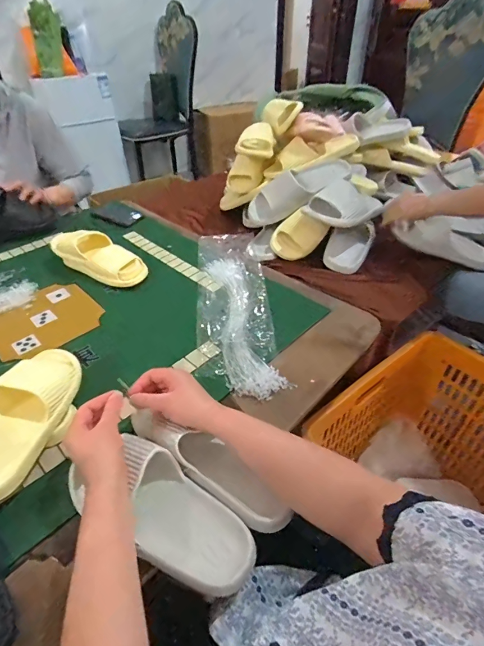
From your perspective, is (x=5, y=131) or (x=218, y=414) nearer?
(x=218, y=414)

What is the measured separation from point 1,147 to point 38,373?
39.99 inches

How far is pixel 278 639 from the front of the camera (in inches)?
13.44

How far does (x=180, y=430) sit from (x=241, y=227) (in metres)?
0.777

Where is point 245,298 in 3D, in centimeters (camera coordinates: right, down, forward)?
(0.8, -5.5, 79.8)

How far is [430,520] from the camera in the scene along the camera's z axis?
326mm

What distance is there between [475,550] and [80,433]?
0.416m

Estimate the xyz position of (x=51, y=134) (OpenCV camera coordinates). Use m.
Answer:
(-0.670, -0.664, 1.262)

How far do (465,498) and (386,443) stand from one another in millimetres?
220

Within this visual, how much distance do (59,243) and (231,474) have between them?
71.2cm

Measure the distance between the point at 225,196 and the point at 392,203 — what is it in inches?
22.25

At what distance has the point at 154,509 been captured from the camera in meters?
0.441

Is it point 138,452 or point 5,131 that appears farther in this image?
point 5,131

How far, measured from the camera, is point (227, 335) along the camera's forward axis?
0.701 meters

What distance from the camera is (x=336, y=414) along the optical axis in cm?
77.7

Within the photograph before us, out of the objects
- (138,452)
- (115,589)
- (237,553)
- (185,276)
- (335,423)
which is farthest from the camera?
(185,276)

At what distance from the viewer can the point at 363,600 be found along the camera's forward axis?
13.06 inches

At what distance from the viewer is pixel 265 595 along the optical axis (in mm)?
429

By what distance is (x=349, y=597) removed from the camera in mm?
341

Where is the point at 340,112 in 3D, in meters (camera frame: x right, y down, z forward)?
(0.565, -1.208, 2.062)

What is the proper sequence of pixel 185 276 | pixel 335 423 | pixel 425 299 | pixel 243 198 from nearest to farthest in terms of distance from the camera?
pixel 335 423 → pixel 185 276 → pixel 425 299 → pixel 243 198

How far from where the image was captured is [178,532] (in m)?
0.428

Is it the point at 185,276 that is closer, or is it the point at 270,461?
the point at 270,461
